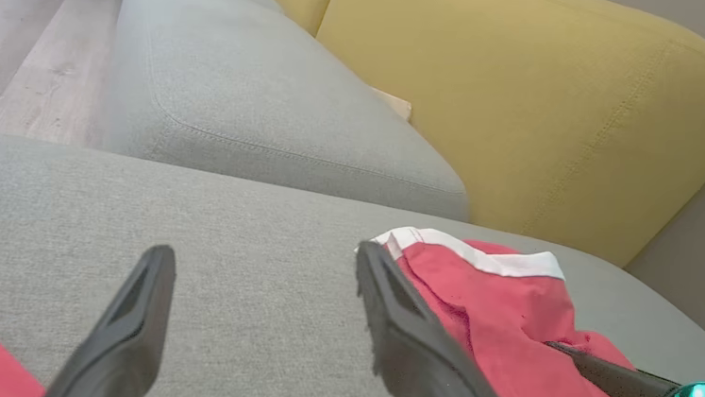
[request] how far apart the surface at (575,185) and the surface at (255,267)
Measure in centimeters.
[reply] 63.4 cm
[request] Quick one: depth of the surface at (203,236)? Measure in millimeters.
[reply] 286 mm
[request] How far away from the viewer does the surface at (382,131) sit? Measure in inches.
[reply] 31.3 in
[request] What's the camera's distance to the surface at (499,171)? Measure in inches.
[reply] 33.2 in
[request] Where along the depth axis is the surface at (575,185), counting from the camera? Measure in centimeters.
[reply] 77.5 cm
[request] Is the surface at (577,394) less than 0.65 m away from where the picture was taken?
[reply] yep
